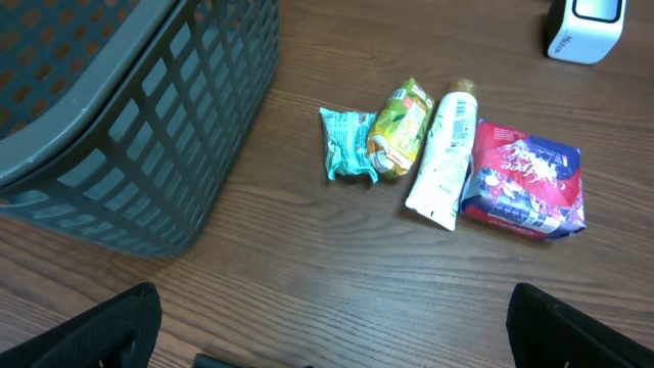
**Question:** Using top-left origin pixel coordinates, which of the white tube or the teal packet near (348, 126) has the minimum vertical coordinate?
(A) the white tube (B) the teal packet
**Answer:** (B) the teal packet

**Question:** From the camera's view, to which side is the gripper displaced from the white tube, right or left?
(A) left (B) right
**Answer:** (A) left

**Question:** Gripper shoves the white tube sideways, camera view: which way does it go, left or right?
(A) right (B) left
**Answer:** (A) right

